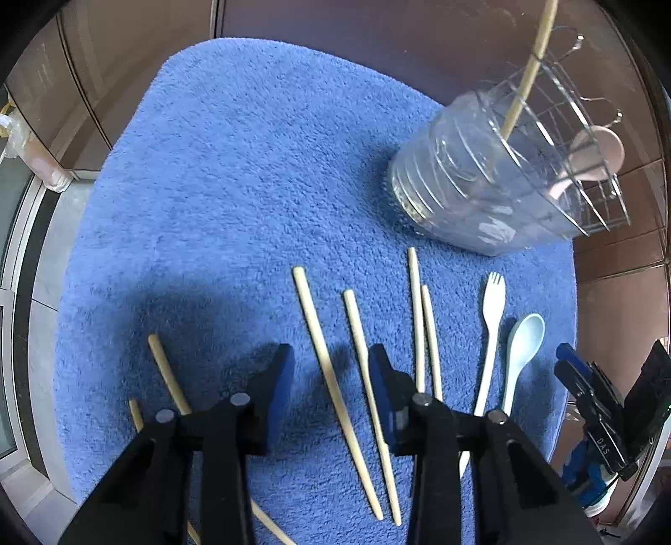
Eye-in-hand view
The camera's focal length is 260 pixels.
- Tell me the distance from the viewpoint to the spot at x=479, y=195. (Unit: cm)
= 11.3
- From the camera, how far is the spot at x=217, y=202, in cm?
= 13.4
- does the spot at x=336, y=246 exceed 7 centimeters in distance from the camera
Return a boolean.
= true
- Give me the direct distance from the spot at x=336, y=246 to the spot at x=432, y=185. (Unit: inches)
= 2.7
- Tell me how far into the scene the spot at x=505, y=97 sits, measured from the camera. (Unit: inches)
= 2.6
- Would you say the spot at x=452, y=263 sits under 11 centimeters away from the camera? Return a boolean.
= false
